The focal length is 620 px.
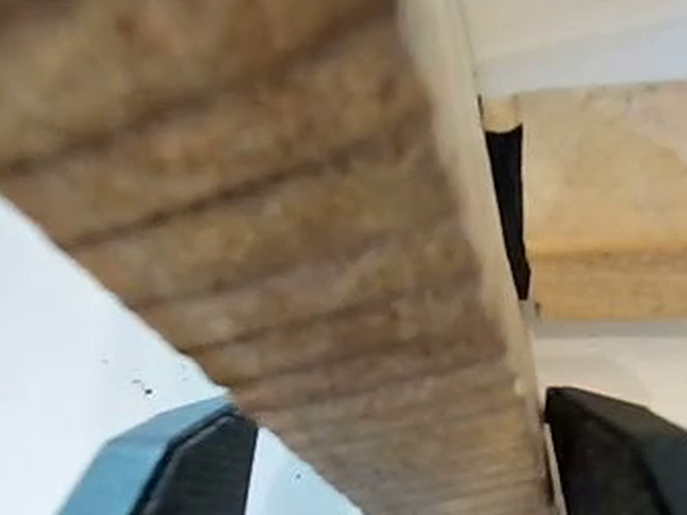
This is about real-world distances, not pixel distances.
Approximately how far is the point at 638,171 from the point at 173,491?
8.5 cm

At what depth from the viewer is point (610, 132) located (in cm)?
10.7

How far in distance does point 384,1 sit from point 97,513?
0.056m

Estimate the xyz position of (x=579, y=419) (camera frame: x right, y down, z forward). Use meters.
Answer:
(0.032, 0.021, 0.078)

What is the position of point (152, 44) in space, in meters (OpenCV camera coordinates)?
(-0.010, -0.011, 0.037)

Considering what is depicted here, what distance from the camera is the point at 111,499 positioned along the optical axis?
2.60 inches

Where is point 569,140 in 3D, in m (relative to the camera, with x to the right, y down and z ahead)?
(0.039, -0.020, 0.108)

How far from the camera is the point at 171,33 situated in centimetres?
3.6

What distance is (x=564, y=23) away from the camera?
0.534 feet

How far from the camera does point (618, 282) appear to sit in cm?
10.0

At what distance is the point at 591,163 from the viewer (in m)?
0.104

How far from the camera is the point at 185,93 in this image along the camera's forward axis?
38 mm

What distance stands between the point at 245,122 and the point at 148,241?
1.2cm

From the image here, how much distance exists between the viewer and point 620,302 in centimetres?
10.3

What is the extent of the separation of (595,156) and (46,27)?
90 millimetres

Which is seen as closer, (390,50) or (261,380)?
(390,50)

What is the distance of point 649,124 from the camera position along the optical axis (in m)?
0.106
